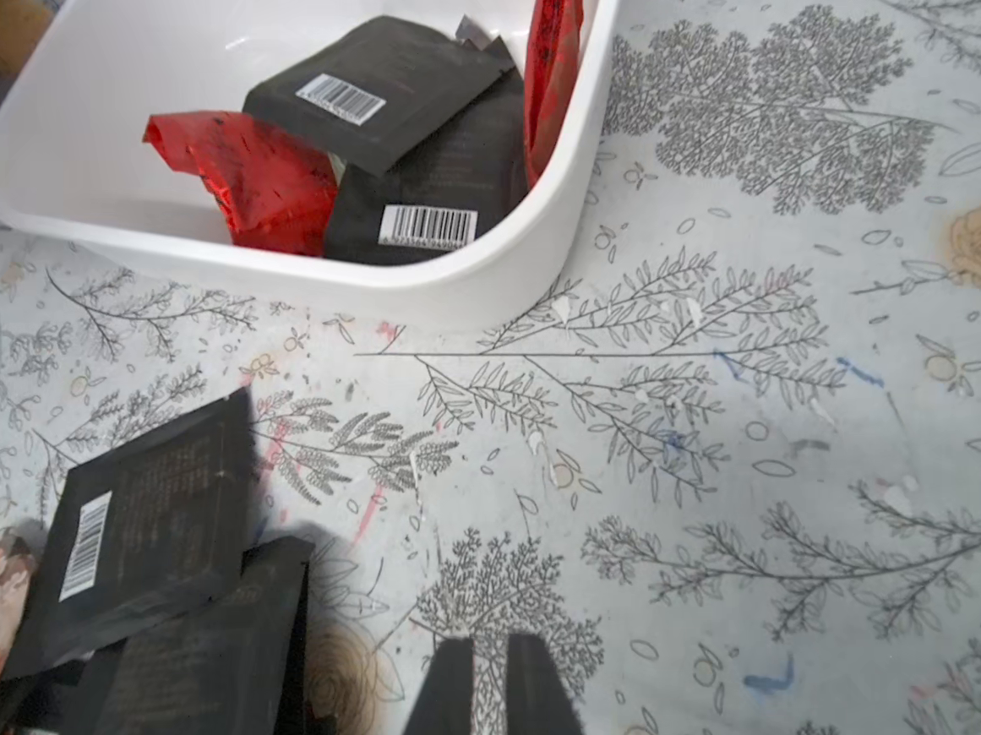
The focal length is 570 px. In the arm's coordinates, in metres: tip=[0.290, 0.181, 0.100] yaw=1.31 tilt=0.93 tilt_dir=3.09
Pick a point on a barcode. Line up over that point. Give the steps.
Barcode: at (340, 98)
Spot straight below the gripper: (566, 653)
Offset right in the image ≈ -0.075 m
Offset up in the image ≈ 0.183 m
Image right, in the arm's axes = (cos(yaw), sin(yaw)) = (cos(1.31), sin(1.31)) = (0.258, 0.966)
Image up, in the arm's axes = (-sin(yaw), cos(yaw)) = (-0.966, 0.258)
Move = offset right * image right + offset up * image up = -0.075 * (0.258, 0.966) + 0.183 * (-0.966, 0.258) = (-0.196, -0.025) m
New position = tip + move = (0.290, 0.181) + (-0.196, -0.025) = (0.094, 0.156) m
Length of the move = sqrt((-0.196)^2 + (-0.025)^2) = 0.198 m
Already lined up (within 0.02 m)? 0.198 >= 0.02, so no
